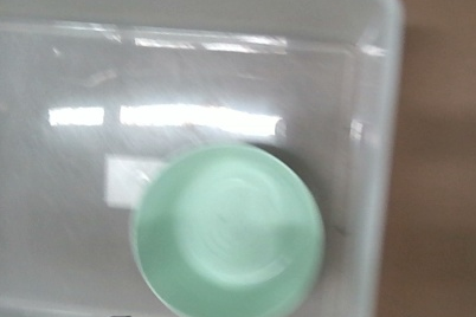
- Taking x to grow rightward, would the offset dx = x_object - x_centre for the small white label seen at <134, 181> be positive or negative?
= negative
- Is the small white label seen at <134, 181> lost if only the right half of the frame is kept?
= yes
